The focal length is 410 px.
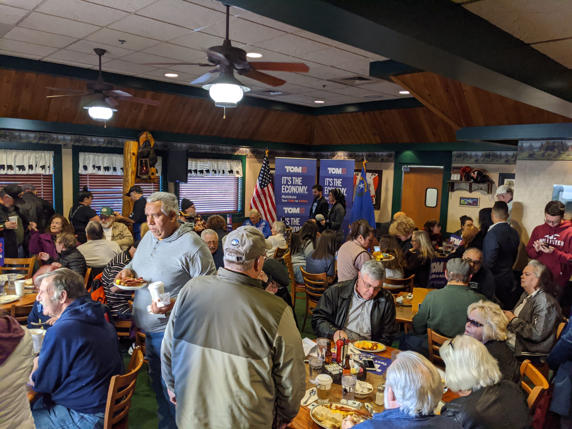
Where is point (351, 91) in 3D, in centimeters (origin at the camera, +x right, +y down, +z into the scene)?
(120, -226, 761)

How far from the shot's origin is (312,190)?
956 cm

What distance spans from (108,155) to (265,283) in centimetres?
731

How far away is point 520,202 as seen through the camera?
21.2 ft

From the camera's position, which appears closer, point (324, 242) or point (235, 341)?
point (235, 341)

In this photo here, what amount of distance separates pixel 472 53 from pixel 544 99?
4.33 ft

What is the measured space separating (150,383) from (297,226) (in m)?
5.95

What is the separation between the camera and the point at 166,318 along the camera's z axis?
269 cm

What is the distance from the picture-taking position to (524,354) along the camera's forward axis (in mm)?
3504

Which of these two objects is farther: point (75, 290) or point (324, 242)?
point (324, 242)

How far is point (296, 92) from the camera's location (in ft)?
26.2

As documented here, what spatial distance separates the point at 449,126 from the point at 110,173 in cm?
696

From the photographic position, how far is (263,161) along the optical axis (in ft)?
32.8

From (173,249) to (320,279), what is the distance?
106 inches

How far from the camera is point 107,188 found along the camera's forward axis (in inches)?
337

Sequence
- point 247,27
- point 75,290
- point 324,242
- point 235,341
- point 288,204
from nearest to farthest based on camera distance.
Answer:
point 235,341
point 75,290
point 247,27
point 324,242
point 288,204

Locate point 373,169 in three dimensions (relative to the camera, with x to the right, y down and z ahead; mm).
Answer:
(2251, -1158, 10609)

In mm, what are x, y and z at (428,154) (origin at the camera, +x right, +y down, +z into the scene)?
(3271, -1375, 9531)

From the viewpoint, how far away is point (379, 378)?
8.46ft

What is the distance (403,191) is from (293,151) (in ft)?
10.5

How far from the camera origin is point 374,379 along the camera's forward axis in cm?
257

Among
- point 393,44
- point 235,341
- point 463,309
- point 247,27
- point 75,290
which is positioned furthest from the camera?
point 247,27

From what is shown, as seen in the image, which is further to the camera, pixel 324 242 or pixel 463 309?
pixel 324 242
